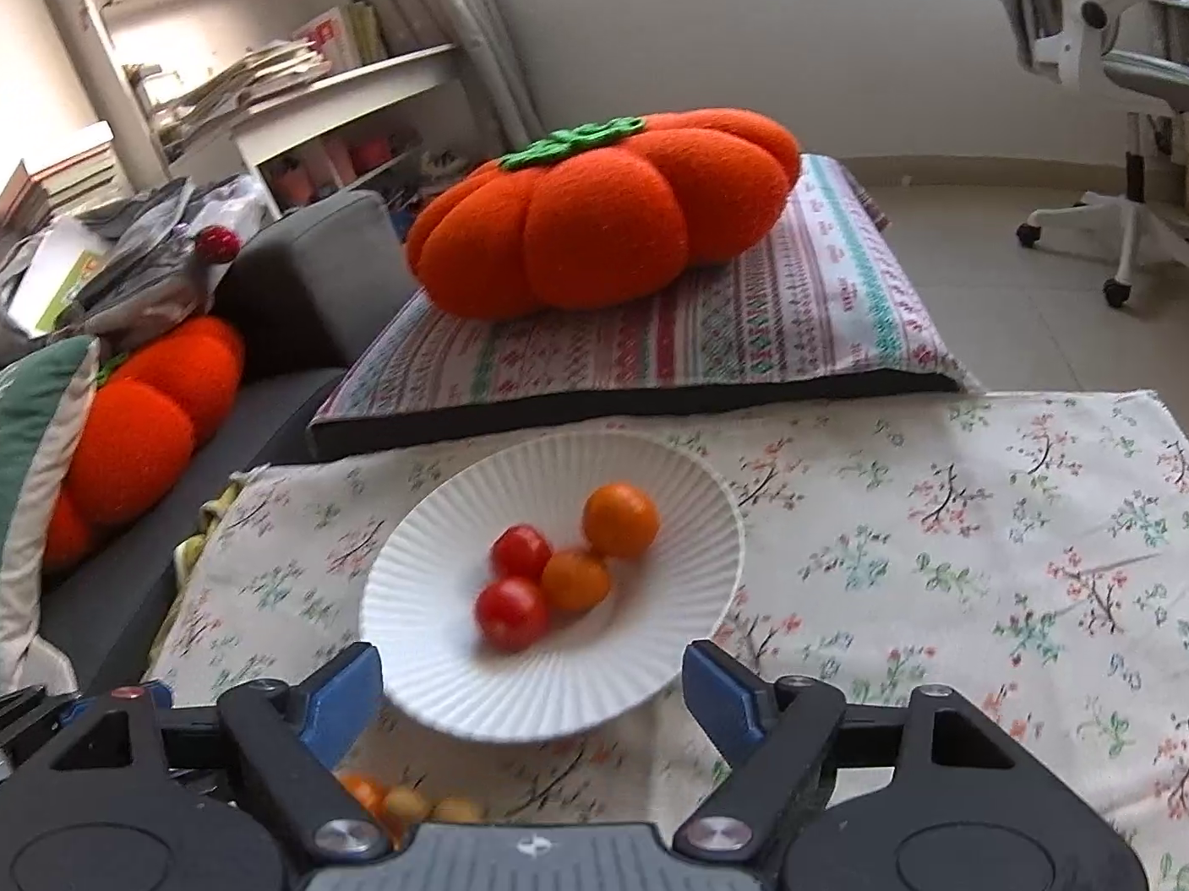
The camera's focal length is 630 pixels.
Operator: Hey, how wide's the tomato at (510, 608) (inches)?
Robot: Best guess: 1.5 in.
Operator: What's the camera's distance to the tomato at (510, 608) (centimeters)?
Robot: Depth: 32.6 cm.
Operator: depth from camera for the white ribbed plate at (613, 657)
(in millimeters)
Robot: Estimated at 300 mm.
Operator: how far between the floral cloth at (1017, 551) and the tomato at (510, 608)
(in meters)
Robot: Somewhere around 0.288 m.
